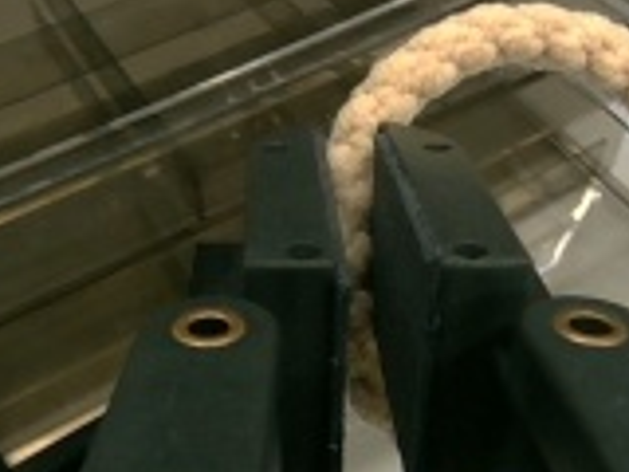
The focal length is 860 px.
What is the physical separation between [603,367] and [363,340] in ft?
0.134

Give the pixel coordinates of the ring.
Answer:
(556, 108)

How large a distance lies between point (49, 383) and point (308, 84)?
9.9 cm

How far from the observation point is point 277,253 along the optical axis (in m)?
0.084

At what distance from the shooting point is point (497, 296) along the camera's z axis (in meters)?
0.081

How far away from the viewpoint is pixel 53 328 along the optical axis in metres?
0.200

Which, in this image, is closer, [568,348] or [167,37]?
[568,348]

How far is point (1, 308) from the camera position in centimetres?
18.7

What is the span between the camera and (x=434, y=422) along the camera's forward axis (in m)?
0.085

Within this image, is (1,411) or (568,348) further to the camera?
(1,411)

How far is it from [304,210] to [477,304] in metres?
0.022

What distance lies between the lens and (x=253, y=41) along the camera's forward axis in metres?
0.280

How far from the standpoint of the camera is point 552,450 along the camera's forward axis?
2.78 inches

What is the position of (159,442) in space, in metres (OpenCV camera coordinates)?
(-0.011, 0.015, 0.062)

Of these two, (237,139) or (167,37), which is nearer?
(237,139)

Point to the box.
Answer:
[41,17]

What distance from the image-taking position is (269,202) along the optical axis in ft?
0.310

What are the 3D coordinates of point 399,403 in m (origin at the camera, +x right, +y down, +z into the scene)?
(0.009, 0.018, 0.093)
